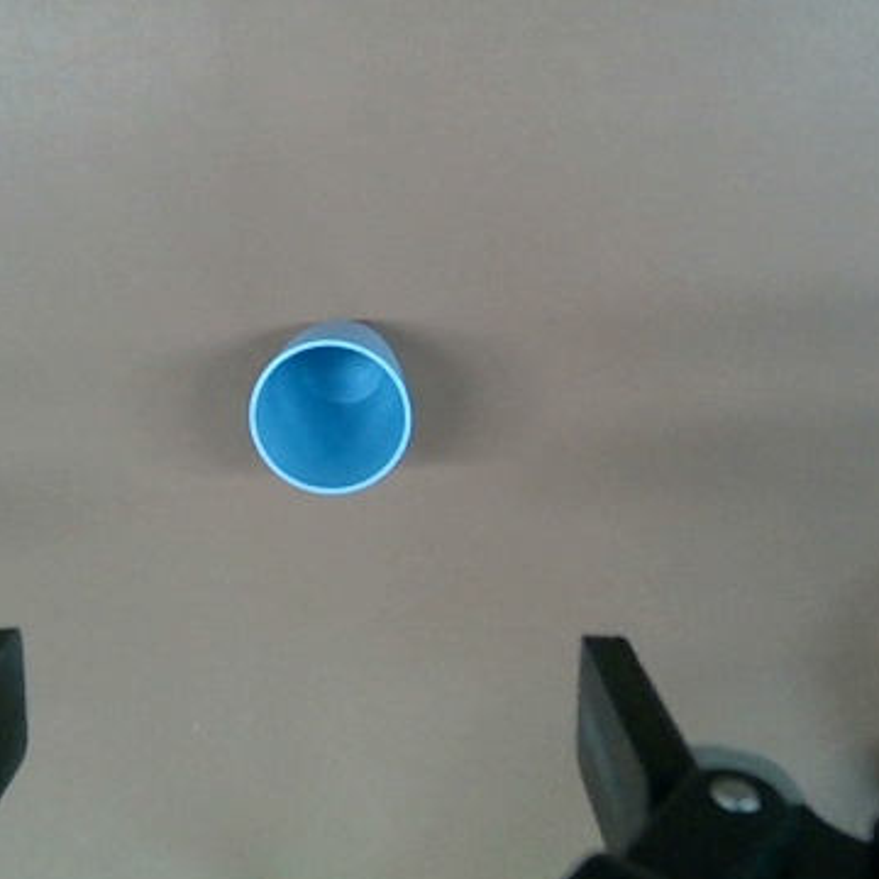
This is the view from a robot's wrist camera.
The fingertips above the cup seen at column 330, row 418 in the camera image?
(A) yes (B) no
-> B
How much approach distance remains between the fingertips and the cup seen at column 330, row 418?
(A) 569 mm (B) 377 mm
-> B
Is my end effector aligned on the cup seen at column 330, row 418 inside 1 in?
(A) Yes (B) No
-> B
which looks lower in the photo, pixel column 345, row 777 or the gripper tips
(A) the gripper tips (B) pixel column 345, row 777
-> B
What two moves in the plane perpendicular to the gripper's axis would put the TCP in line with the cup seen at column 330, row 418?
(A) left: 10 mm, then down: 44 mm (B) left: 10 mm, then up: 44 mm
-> A
